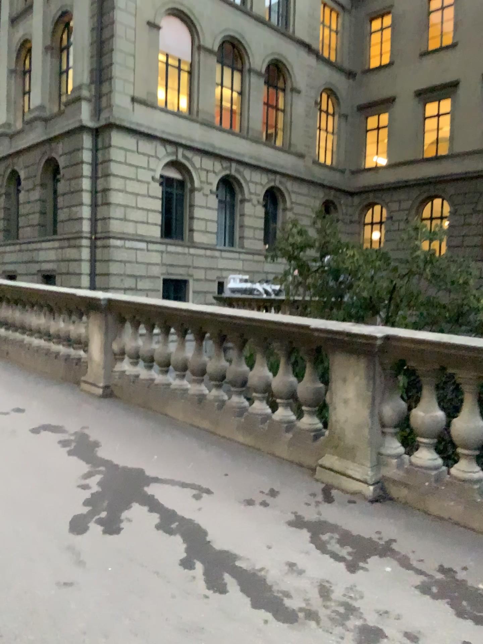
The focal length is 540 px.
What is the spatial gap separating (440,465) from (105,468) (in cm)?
218

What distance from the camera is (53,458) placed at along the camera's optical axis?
382 cm

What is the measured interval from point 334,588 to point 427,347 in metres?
1.44

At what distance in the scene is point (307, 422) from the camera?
13.0 feet

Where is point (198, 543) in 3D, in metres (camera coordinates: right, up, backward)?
(-0.22, -1.18, -2.76)

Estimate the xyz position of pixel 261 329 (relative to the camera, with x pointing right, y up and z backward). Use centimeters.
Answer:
(17, -11, -420)

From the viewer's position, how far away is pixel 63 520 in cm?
293

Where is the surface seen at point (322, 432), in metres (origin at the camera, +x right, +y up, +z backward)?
(0.59, -0.86, -3.91)

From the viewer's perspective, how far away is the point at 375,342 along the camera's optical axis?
10.9ft

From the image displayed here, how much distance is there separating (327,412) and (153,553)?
1674mm

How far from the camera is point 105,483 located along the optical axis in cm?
344

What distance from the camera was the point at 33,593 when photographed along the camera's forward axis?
2.29 m

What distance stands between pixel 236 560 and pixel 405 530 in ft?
3.23

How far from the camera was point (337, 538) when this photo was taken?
2.84 meters

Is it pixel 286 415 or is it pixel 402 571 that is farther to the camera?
pixel 286 415

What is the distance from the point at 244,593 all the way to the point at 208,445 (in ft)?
6.23

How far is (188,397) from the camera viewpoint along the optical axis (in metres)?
4.83

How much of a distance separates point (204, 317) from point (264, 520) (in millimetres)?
2028

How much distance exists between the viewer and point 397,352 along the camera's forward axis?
10.8ft
